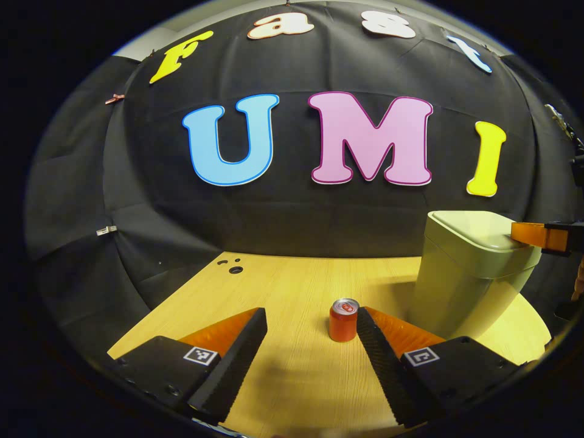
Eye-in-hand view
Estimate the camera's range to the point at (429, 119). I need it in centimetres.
38.6 cm
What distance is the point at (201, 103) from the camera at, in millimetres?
503 mm
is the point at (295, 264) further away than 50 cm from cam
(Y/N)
Y
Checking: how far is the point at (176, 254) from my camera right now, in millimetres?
738 mm
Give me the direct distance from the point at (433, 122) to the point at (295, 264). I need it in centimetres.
71.0 cm
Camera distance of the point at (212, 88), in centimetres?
47.7 cm
